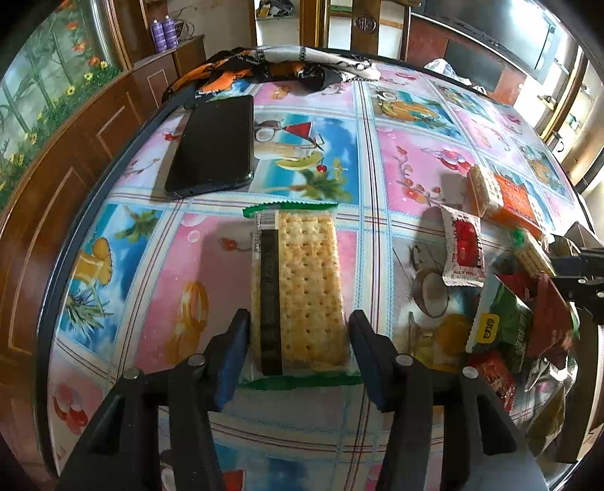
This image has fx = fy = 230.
[request] Depth estimate for the green-edged cracker pack, please.
[reply] About 112 millimeters
[request] Need the closer of the spot at pixel <447, 229> and the spot at pixel <331, 442> to the camera.
[reply] The spot at pixel <331, 442>
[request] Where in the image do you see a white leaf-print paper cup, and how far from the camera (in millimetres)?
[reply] Not in frame
